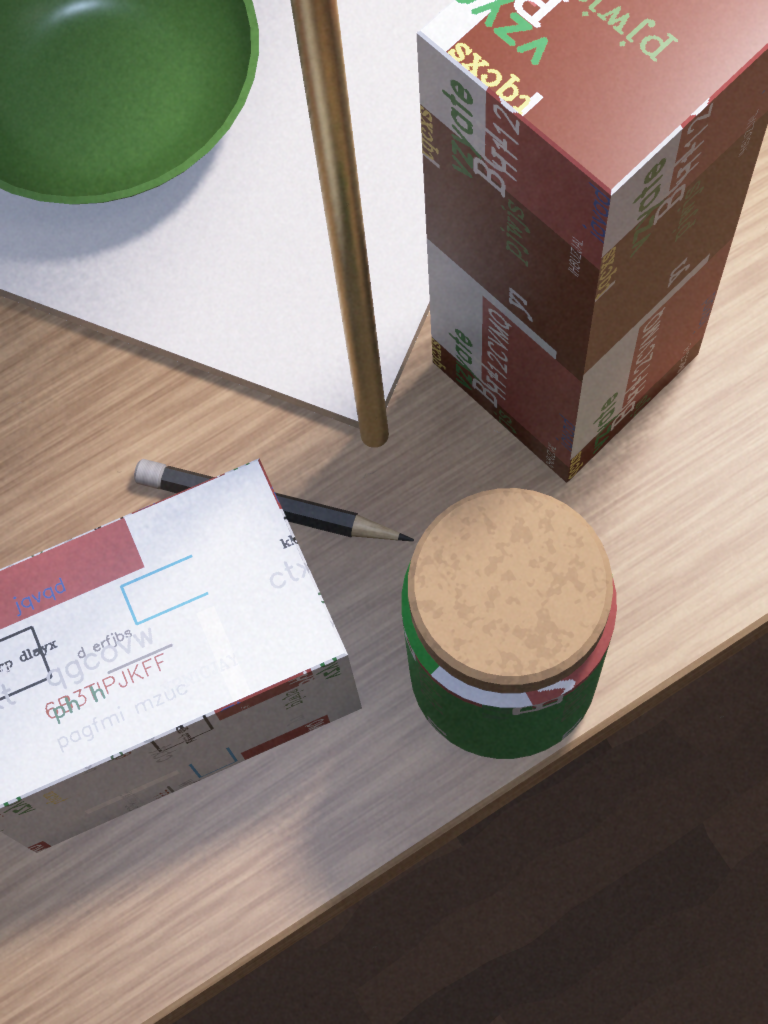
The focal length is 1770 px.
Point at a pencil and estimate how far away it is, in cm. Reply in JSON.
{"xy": [290, 504], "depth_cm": 61.3}
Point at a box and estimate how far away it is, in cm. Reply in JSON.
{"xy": [582, 200], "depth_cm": 43.9}
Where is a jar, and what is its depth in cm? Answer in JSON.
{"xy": [507, 621], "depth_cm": 49.7}
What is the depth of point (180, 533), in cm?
54.0
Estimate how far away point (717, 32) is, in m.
0.44
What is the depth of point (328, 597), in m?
0.61
